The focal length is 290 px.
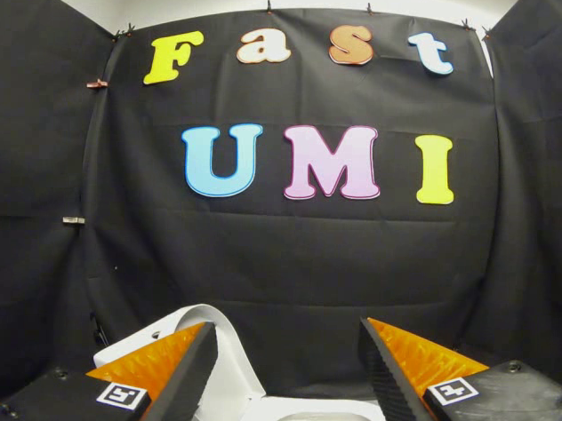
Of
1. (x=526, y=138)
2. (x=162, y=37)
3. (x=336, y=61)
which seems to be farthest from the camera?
(x=162, y=37)

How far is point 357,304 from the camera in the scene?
3.109 ft

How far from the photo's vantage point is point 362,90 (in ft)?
3.475

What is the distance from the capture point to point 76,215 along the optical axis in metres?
1.047

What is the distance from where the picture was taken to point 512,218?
34.01 inches

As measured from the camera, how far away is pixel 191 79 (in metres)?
1.153

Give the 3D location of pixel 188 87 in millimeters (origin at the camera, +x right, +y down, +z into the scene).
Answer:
(-413, -625, 1144)

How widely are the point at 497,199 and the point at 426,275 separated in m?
0.476

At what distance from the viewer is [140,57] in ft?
4.067

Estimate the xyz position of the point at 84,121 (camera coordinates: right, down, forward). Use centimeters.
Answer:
(-95.9, -49.0, 111.4)

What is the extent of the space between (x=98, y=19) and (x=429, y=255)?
2.338 metres

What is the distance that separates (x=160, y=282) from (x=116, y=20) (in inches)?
77.21

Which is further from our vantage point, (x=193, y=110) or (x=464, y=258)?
(x=193, y=110)

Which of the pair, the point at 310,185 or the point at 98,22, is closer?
the point at 310,185

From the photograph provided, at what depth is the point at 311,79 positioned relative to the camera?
1086 mm

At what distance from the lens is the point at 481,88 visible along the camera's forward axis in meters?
0.995

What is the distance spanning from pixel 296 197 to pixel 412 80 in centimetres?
78.4

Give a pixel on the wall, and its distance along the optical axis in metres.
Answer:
(300, 265), 0.968 metres
